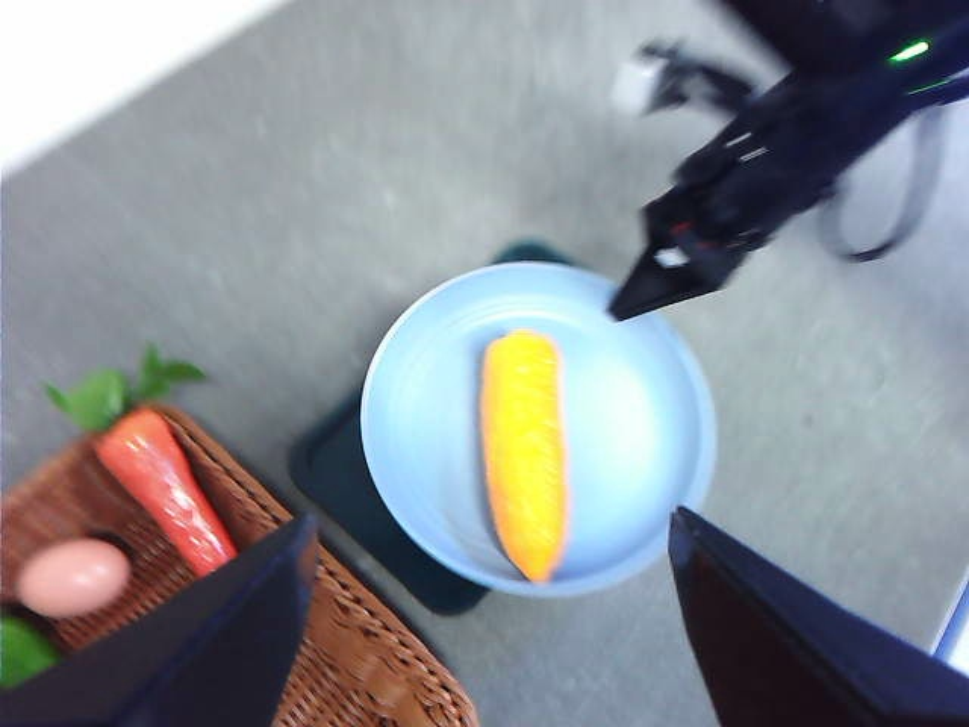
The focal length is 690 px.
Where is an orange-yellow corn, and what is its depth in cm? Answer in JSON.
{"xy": [526, 452], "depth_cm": 39.4}
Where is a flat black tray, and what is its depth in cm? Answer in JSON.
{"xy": [341, 485], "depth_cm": 46.4}
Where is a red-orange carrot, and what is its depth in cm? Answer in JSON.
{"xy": [164, 485], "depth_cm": 40.1}
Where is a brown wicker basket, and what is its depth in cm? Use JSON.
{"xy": [365, 667], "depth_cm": 38.1}
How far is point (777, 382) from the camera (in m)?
0.52
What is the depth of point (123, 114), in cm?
65.7
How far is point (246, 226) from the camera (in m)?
0.59
